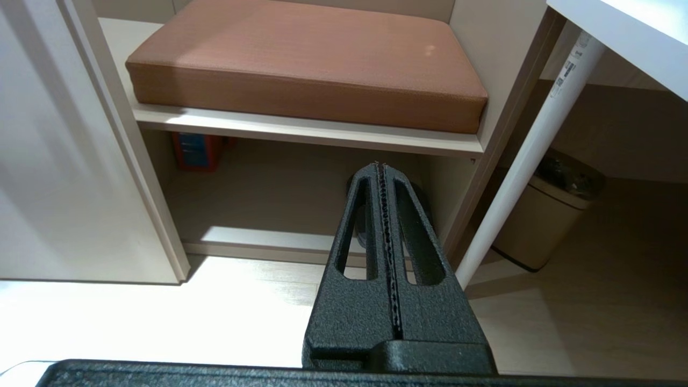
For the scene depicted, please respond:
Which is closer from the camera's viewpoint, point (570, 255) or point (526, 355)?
point (526, 355)

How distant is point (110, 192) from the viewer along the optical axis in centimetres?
66.1

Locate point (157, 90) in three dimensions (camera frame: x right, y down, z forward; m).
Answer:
(-0.368, -0.204, 0.674)

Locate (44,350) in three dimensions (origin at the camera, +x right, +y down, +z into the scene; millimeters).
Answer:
(-647, 337, 740)

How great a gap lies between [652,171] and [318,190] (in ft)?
4.525

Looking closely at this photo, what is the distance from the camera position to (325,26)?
0.838 m

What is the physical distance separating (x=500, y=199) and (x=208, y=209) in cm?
76.4

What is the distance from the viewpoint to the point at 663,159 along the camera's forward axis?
135.9cm

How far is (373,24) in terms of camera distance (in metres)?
0.886

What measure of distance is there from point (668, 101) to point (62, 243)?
6.019 feet

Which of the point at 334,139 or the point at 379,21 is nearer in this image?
the point at 334,139

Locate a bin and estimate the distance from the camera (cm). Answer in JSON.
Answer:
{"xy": [547, 214], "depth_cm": 87.9}

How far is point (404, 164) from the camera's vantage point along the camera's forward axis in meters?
1.178

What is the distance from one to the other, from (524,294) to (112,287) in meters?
1.082

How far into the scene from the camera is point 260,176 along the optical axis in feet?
3.611

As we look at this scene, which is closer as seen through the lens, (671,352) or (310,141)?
(310,141)

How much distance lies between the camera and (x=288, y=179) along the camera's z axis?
1.100m

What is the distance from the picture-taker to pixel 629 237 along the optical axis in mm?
1153
